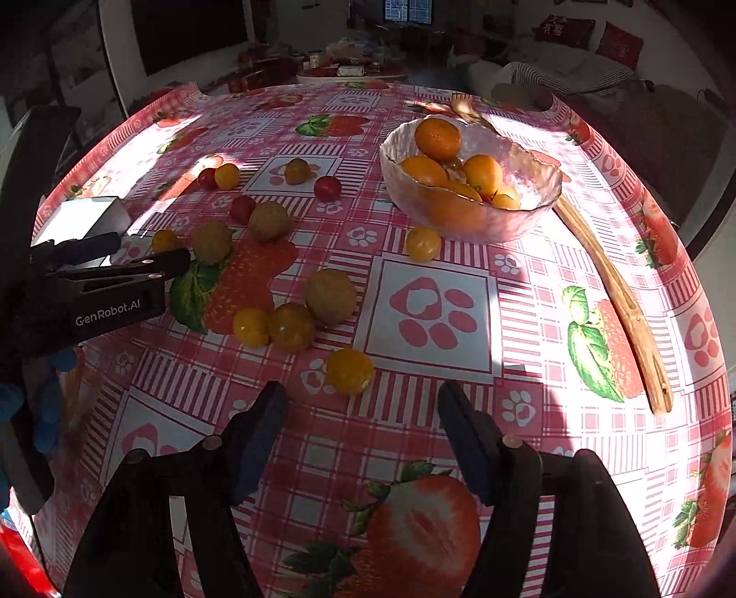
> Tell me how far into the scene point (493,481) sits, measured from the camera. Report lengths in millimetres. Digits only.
61
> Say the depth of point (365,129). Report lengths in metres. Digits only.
0.273
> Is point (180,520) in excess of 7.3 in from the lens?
Nope.
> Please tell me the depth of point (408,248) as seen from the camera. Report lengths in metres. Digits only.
0.159
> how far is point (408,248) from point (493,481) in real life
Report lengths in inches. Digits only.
5.1
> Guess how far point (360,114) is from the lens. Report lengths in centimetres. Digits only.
30.6
